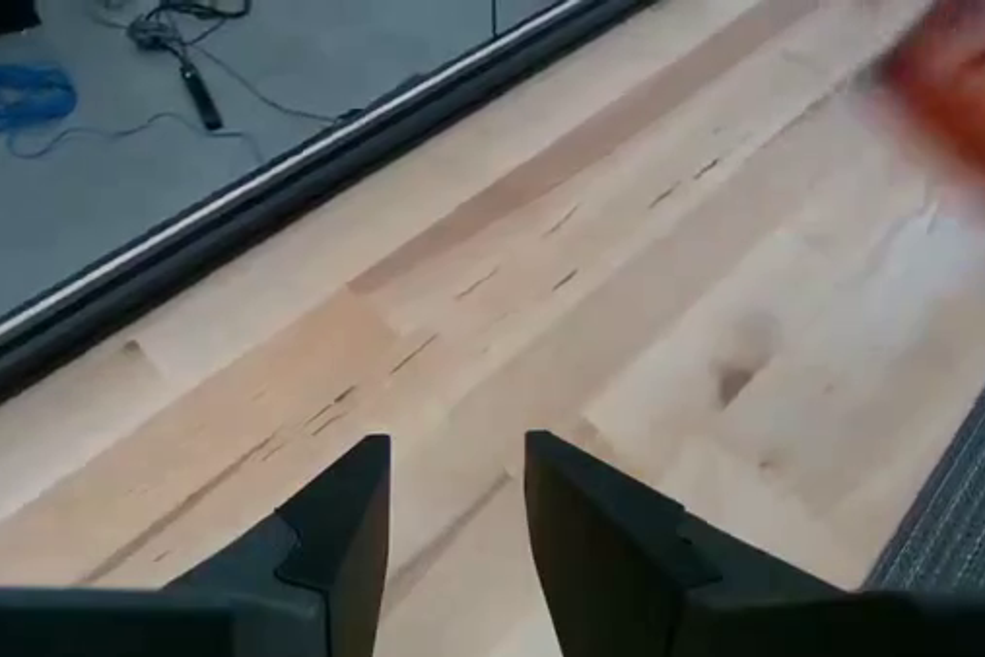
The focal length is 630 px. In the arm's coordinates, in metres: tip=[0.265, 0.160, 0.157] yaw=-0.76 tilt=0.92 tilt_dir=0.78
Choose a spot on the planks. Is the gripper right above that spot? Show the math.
Planks: at (552, 370)
Spot straight below the gripper: (411, 631)
Gap right in the picture ~ 0.071 m
Gap up in the picture ~ 0.120 m
Picture right, in the arm's axes = (cos(yaw), sin(yaw)) = (cos(-0.76), sin(-0.76)) = (0.725, -0.689)
Picture up, in the arm's axes = (-sin(yaw), cos(yaw)) = (0.689, 0.725)
Move = gap right * picture right + gap up * picture up = 0.071 * (0.725, -0.689) + 0.120 * (0.689, 0.725) = (0.134, 0.038) m
New position = tip + move = (0.265, 0.160) + (0.134, 0.038) = (0.399, 0.198) m
Length of the move = sqrt(0.134**2 + 0.038**2) = 0.139 m
Lined up (within 0.02 m)? 0.139 >= 0.02, so no
